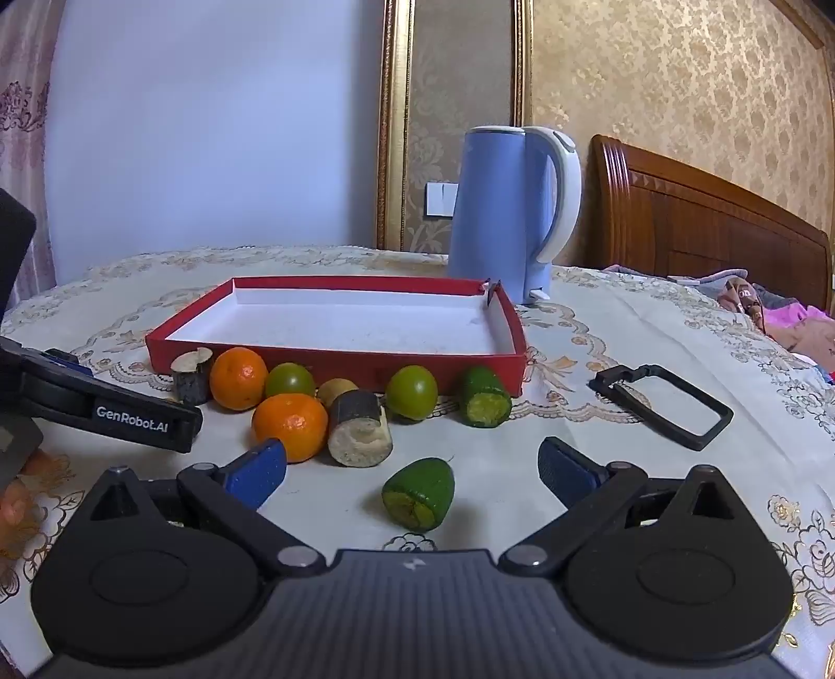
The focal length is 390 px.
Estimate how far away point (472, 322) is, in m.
0.411
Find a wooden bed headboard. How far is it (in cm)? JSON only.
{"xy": [671, 218], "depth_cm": 100.3}
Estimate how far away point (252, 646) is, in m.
0.035
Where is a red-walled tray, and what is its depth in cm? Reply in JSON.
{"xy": [358, 328], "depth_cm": 38.8}
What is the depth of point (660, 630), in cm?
3.3
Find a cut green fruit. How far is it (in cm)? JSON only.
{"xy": [418, 493], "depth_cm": 16.3}
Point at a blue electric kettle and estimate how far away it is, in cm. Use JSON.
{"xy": [511, 225], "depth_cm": 45.9}
